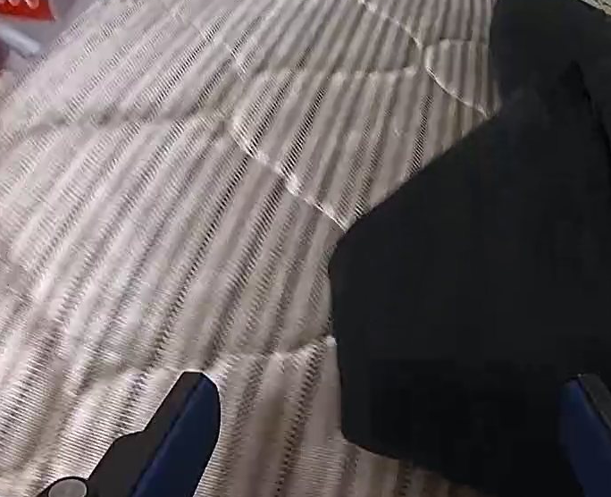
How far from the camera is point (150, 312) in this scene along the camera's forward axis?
16.1 centimetres

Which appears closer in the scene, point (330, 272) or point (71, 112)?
point (330, 272)

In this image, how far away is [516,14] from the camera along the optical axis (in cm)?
24.6

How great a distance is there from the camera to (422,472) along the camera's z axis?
0.14 metres

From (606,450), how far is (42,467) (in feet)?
0.43

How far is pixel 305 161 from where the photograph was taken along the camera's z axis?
0.21m

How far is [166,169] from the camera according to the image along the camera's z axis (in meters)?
0.20

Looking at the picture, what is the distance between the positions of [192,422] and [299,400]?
0.06m

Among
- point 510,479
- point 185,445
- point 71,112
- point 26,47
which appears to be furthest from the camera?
point 26,47

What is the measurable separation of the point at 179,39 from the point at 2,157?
10.5 centimetres

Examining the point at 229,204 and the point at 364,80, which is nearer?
the point at 229,204

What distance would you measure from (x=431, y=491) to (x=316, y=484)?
0.03 metres

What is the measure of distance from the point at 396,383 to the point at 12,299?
0.390ft

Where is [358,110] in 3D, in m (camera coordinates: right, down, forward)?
(0.023, -0.061, 0.236)

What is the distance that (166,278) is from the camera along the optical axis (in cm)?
16.9

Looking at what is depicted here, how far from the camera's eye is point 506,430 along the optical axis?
0.13 meters

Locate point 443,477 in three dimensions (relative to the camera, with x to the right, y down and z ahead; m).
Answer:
(0.036, 0.064, 0.140)

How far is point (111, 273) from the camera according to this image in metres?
0.17

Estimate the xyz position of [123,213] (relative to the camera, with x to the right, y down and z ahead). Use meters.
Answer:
(-0.063, -0.012, 0.182)

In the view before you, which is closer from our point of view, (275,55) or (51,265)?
(51,265)

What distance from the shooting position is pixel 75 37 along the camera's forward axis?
0.778 ft

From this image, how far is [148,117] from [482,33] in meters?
0.21

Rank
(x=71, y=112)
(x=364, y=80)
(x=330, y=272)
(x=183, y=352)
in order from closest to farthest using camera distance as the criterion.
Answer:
(x=183, y=352) → (x=330, y=272) → (x=71, y=112) → (x=364, y=80)
